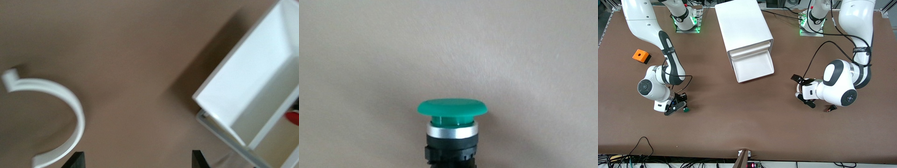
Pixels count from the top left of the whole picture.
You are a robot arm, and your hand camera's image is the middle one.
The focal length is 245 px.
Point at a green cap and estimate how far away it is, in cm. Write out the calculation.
Location: (453, 108)
Endpoints: (420, 113), (484, 113)
Size in the image = 484 - 420 = 64 px
Real size ~ 3.4 cm
Depth = focal length * real size / size in the image = 245 * 3.4 / 64 = 13.0 cm
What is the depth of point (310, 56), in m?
0.20
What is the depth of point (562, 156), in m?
0.20
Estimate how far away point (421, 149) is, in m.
0.20
